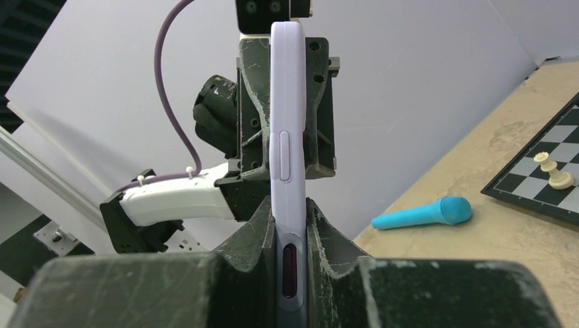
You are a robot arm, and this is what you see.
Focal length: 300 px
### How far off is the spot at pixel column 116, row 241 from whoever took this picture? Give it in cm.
43.7 centimeters

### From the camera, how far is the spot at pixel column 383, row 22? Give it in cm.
68.4 centimeters

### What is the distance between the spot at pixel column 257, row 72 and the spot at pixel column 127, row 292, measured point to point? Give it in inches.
7.1 inches

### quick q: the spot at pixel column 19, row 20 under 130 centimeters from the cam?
no

